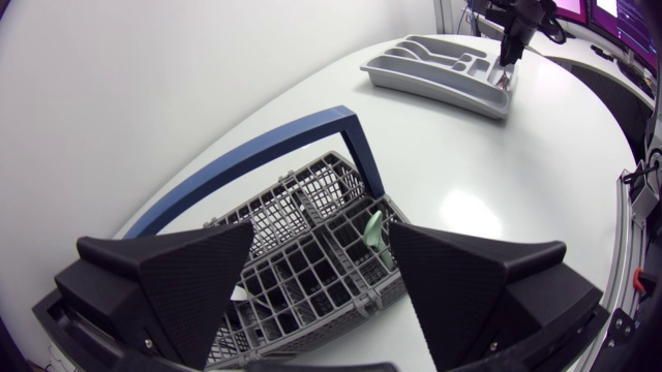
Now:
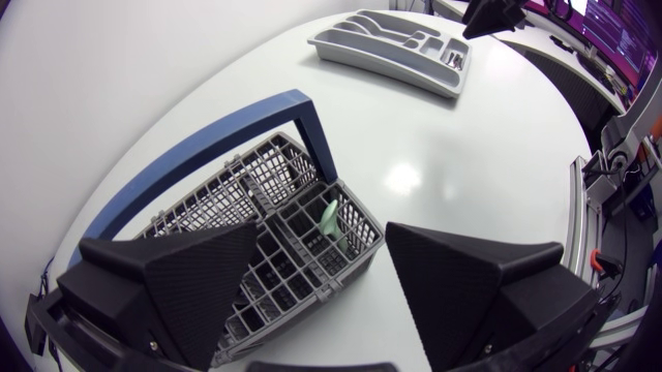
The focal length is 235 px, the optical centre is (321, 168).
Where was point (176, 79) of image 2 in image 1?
[235, 102]
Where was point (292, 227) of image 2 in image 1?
[337, 238]
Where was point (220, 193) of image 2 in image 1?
[272, 205]
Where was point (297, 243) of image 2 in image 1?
[342, 254]
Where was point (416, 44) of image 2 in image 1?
[464, 67]
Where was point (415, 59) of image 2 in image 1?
[463, 81]
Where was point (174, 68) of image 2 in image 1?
[232, 92]
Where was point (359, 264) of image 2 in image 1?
[399, 275]
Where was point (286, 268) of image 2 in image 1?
[329, 276]
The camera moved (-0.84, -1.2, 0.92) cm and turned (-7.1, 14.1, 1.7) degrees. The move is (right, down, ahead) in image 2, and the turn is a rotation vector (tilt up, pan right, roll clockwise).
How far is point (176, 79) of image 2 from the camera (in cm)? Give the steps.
Same point in image 1: (235, 102)
Lens distortion: too large to triangulate
Estimated depth: about 49.6 cm
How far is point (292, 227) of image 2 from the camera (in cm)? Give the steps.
Same point in image 1: (337, 238)
Lens distortion: small
Without the rotation = (337, 238) rotated by (7.1, -14.1, -1.7) degrees = (281, 208)
Parallax in y = 208 - 227 = -19 px
Pixels from centre = 208 - 168 = 40 px
Depth = (focal length * move down - pixels from centre * move ahead) / parallax = (235 * (-1.2) - 40 * 0.92) / (-19) = (-282 - 36.8) / (-19) = -318.8 / (-19) = 16.8 cm
